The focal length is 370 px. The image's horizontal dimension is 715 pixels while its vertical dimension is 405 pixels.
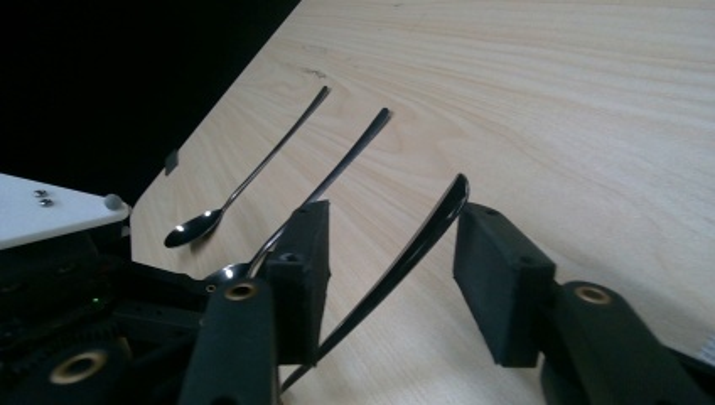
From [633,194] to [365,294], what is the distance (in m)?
0.112

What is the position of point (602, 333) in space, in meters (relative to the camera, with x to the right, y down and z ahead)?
(0.037, 0.020, 0.055)

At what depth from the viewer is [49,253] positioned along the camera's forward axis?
0.148 metres

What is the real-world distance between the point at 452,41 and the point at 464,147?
3.50 inches

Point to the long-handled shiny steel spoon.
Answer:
(405,260)

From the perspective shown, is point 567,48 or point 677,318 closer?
point 677,318

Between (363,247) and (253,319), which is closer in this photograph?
(253,319)

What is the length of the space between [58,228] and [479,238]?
0.156 m

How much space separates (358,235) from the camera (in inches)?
7.63

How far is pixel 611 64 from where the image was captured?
0.500 ft

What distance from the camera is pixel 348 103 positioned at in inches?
10.52

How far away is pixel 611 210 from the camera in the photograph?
12.5 cm

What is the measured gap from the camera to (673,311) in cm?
10.2

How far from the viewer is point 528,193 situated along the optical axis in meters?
0.147

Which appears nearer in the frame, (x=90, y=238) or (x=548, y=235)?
(x=548, y=235)

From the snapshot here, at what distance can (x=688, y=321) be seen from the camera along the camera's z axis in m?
0.099

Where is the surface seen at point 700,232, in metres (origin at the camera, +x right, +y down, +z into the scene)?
(0.101, 0.009, 0.107)
